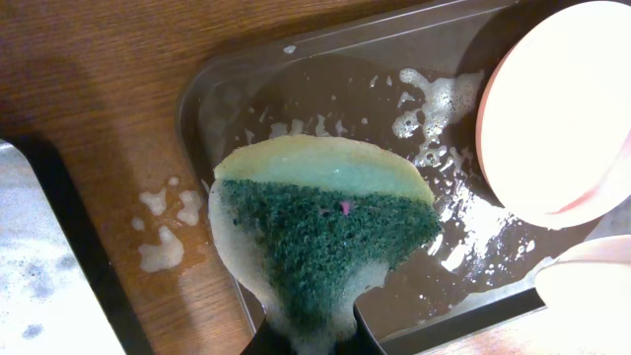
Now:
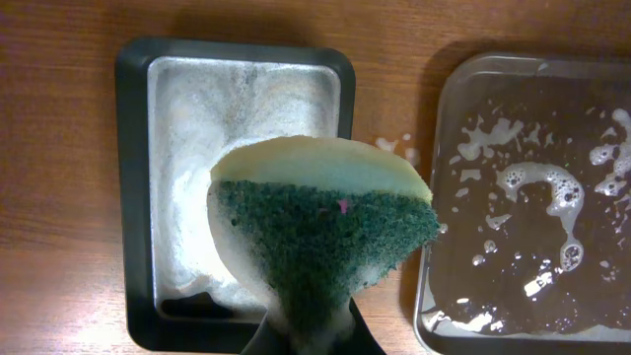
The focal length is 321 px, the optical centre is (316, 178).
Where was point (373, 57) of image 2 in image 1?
[85, 105]
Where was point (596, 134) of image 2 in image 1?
[392, 105]
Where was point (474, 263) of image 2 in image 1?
hidden
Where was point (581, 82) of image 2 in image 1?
[349, 52]
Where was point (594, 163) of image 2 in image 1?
[401, 136]
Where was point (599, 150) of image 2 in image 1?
[401, 121]
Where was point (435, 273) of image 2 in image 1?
hidden
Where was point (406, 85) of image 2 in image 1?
[144, 124]
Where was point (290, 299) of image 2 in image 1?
on the gripper
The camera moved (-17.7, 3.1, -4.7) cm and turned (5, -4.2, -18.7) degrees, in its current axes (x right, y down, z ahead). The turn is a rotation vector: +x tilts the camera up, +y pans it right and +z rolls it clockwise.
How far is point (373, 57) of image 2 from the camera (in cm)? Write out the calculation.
Match in image 1: (85, 105)
Lens distortion: small
With the camera's turn undone = (85, 105) rotated by (-5, 4.2, 18.7) degrees = (152, 75)
Parallax in x = 152 - 373 = -221 px
Pixels from centre = 152 - 316 = -164 px
Depth = (focal length * move right - pixels from centre * move ahead) / parallax = (321 * (-17.7) - (-164) * (-4.7)) / (-221) = (-5681.7 - 770.8) / (-221) = -6452.5 / (-221) = 29.2 cm
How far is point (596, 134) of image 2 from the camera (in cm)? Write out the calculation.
Match in image 1: (392, 105)
Lens distortion: small
With the camera's turn undone = (392, 105) rotated by (-5, 4.2, 18.7) degrees = (431, 164)
Parallax in x = 431 - 596 = -165 px
Pixels from centre = 431 - 316 = 115 px
Depth = (focal length * move right - pixels from centre * move ahead) / parallax = (321 * (-17.7) - 115 * (-4.7)) / (-165) = (-5681.7 - (-540.5)) / (-165) = -5141.2 / (-165) = 31.2 cm
